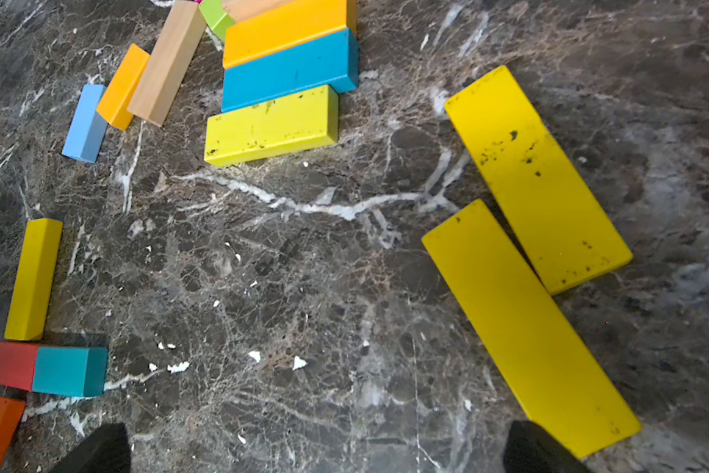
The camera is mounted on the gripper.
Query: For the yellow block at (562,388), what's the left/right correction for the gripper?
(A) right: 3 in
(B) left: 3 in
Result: A
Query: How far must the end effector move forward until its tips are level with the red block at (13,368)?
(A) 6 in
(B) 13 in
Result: A
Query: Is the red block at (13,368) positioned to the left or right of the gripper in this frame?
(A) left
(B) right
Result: A
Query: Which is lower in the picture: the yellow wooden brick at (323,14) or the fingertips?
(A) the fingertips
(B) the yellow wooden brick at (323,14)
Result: A
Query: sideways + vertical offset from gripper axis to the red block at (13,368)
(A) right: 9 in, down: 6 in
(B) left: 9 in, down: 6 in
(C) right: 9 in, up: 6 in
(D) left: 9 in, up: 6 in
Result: B
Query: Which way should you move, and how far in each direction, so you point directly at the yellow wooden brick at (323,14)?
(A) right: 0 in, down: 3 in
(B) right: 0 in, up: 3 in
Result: B
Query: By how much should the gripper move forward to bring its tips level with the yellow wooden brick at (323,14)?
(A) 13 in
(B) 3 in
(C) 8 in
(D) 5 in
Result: C
